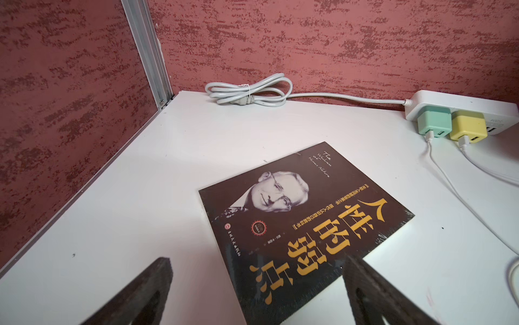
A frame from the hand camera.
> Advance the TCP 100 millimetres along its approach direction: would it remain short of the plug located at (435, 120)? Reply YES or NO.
YES
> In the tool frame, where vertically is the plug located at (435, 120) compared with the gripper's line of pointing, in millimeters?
You need 3 millimetres up.
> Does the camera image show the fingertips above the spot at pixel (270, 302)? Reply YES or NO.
YES.
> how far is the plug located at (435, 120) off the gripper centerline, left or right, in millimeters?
Something like 318 millimetres to the right.
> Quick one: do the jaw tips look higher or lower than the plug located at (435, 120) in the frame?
In the frame, the jaw tips appear lower than the plug located at (435, 120).
